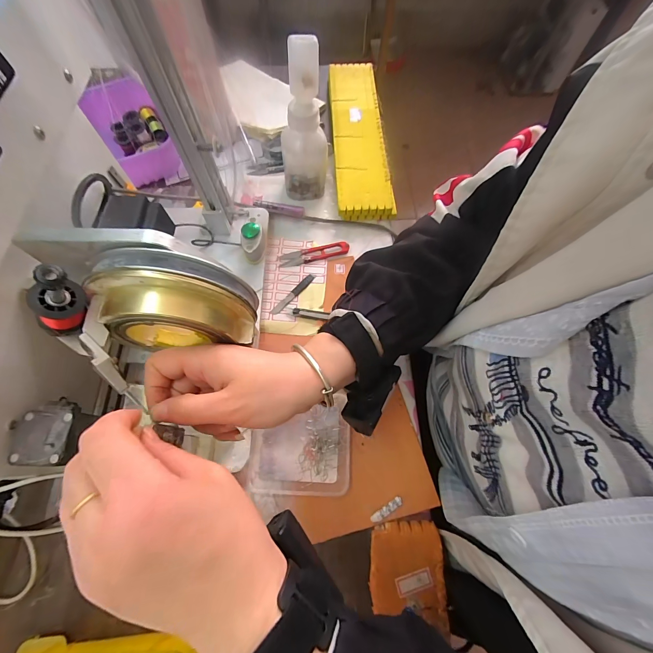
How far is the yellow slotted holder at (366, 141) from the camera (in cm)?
51.8
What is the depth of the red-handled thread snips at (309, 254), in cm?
43.4
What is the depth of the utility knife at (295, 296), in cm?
41.0
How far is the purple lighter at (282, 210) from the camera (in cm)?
45.7
